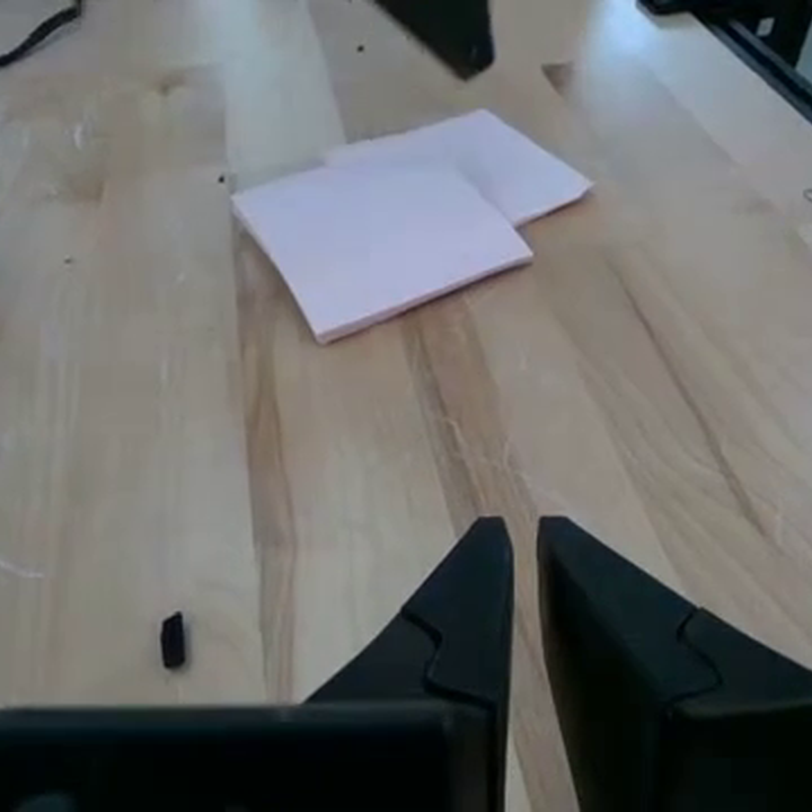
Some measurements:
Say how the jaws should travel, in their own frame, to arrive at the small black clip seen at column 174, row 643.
left 70 millimeters, then down 46 millimeters, then forward 36 millimeters
